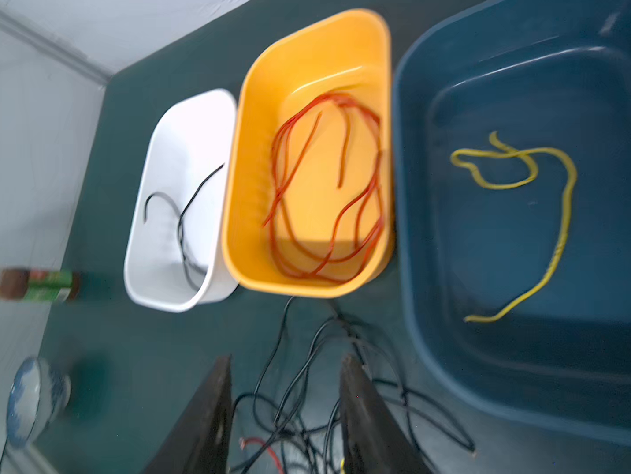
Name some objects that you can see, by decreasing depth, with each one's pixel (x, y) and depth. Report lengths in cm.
- blue and white cup: [38, 393], 50.9 cm
- white plastic bin: [194, 137], 45.3 cm
- red cable: [281, 180], 35.0 cm
- yellow plastic bin: [348, 52], 31.5 cm

